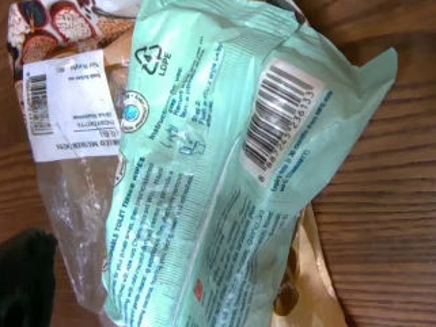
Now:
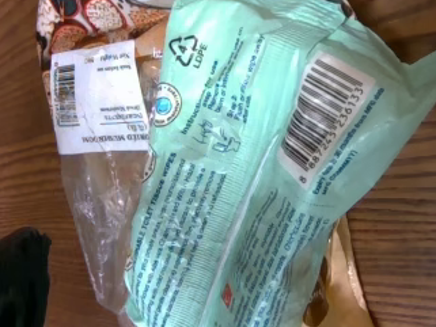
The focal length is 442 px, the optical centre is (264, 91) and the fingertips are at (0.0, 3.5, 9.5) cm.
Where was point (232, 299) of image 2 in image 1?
[203, 293]
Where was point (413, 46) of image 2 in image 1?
[364, 49]
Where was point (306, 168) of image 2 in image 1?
[264, 168]
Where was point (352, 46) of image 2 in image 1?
[304, 52]
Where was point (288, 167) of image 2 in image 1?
[248, 167]
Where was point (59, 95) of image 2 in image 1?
[31, 105]
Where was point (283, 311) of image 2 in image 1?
[250, 302]
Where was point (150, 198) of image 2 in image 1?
[121, 202]
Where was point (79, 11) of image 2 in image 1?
[48, 22]
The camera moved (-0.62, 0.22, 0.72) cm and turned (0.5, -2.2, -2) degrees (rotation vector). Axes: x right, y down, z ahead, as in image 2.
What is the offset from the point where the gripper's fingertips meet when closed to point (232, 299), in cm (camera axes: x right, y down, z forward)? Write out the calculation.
Match in image 1: (203, 293)
Lens distortion: small
With the camera's turn undone = (203, 293) rotated by (-0.5, 2.2, 2) degrees = (213, 295)
Shift in x = 213 − 232 = -19 px
Pixels from centre = 213 − 264 = -51 px
Depth = (focal length × move right − pixels from centre × move ahead) ÷ shift = (442 × (-0.62) − (-51) × 0.72) ÷ (-19) = (-274.04 − (-36.72)) ÷ (-19) = -237.32 ÷ (-19) = 12.5 cm
Right of the camera = (x − centre x) × depth ÷ focal length = (232 − 264) × 12.5 ÷ 442 = -0.9 cm
Down from the camera = (y − centre y) × depth ÷ focal length = (299 − 91) × 12.5 ÷ 442 = 5.9 cm
From the fingertips = (right, down, depth) − fingertips = (-0.9, 5.9, 12.5) − (0.0, 3.5, 9.5) = (-0.9, 2.4, 3.0) cm
Would closing now pinch that exact spot? no
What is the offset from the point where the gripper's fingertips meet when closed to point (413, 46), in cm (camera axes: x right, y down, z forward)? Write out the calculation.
Match in image 1: (364, 49)
Lens distortion: small
With the camera's turn undone = (364, 49) rotated by (-0.5, 2.2, 2) degrees = (383, 56)
Shift in x = 383 − 413 = -30 px
Pixels from centre = 383 − 264 = 119 px
Depth = (focal length × move right − pixels from centre × move ahead) ÷ shift = (442 × (-0.62) − 119 × 0.72) ÷ (-30) = (-274.04 − 85.68) ÷ (-30) = -359.72 ÷ (-30) = 12.0 cm
Right of the camera = (x − centre x) × depth ÷ focal length = (413 − 264) × 12.0 ÷ 442 = 4.0 cm
Down from the camera = (y − centre y) × depth ÷ focal length = (46 − 91) × 12.0 ÷ 442 = -1.2 cm
From the fingertips = (right, down, depth) − fingertips = (4.0, -1.2, 12.0) − (0.0, 3.5, 9.5) = (4.0, -4.7, 2.5) cm
Would closing now pinch that exact spot? no
